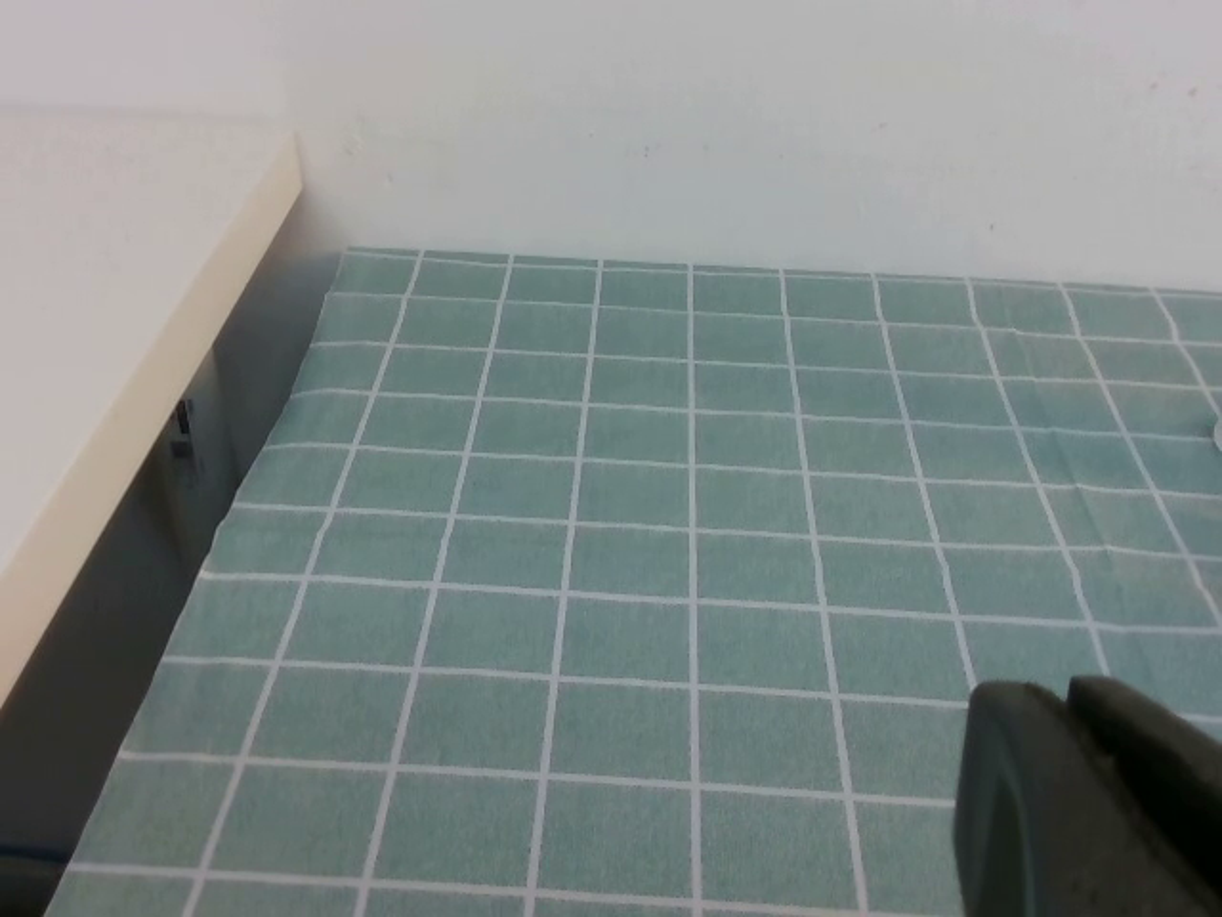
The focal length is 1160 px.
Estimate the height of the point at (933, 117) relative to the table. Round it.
It's 9 centimetres up.
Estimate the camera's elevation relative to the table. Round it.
It's 31 centimetres up.
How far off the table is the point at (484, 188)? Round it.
Its height is 4 centimetres.
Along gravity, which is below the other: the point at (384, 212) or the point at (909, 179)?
It's the point at (384, 212).
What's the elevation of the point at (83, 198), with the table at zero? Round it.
It's 6 centimetres up.
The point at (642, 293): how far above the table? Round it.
It's 0 centimetres up.
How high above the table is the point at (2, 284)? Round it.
It's 6 centimetres up.
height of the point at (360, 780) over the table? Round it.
It's 0 centimetres up.
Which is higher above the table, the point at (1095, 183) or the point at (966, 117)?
The point at (966, 117) is higher.
